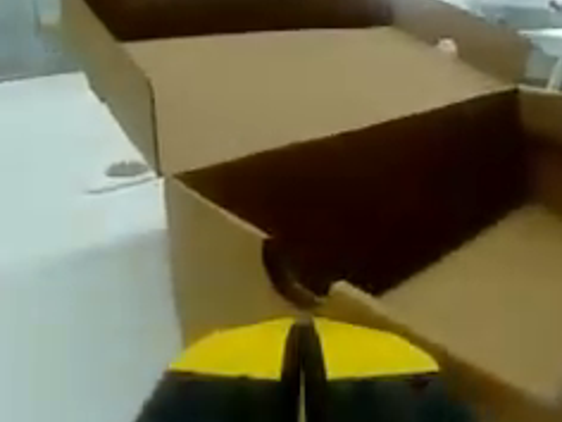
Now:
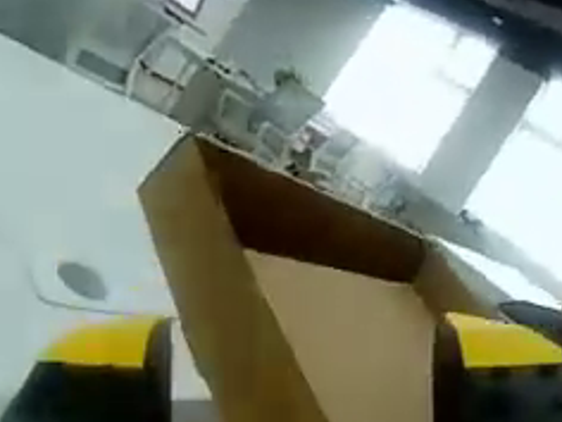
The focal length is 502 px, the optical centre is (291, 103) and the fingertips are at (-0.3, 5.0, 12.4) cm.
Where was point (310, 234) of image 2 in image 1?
[237, 16]
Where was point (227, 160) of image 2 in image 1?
out of view
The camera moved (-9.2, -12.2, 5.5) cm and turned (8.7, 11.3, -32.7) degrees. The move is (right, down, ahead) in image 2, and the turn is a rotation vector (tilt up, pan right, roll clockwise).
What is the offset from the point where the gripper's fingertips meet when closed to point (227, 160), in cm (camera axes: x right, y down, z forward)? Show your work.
In image 1: out of view, so can't triangulate
Depth ≈ 20.8 cm
Right of the camera = (x − centre x) × depth / focal length = (227 − 291) × 20.8 / 502 = -2.7 cm
Down from the camera = (y − centre y) × depth / focal length = (160 − 103) × 20.8 / 502 = 2.4 cm
Offset = (right, down, depth) − fingertips = (-2.7, 2.4, 20.8) − (-0.3, 5.0, 12.4) = (-2.4, -2.6, 8.4) cm
Between the fingers? no
